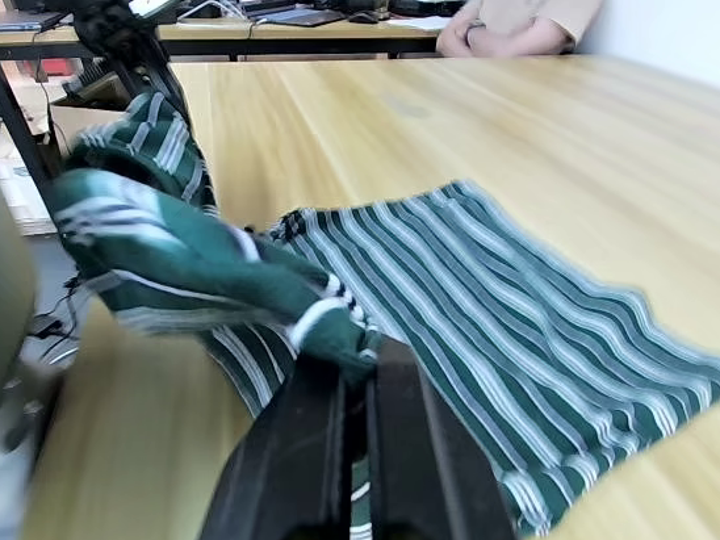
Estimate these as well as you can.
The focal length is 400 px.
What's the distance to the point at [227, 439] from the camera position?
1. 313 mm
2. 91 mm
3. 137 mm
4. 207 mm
4.
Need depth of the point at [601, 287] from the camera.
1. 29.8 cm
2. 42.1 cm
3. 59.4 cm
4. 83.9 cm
1.
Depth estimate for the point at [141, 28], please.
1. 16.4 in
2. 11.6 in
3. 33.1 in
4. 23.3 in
2.
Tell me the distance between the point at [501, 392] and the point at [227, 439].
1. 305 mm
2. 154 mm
2.
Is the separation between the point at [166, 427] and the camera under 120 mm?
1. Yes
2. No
2.
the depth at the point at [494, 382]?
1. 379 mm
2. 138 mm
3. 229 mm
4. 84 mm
3.
